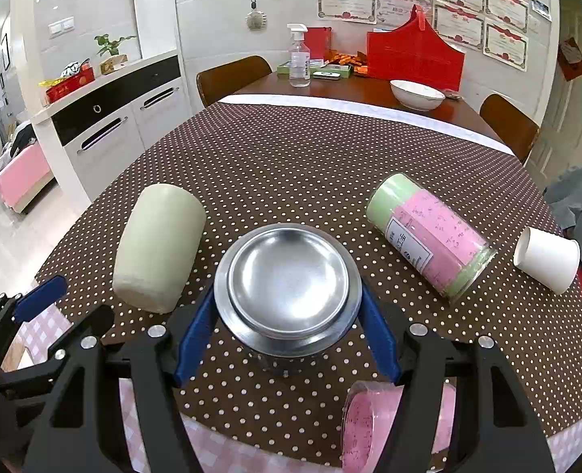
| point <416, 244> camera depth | 0.208 meters |
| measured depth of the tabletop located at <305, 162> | 0.374 meters |
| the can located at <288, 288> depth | 0.100 meters |
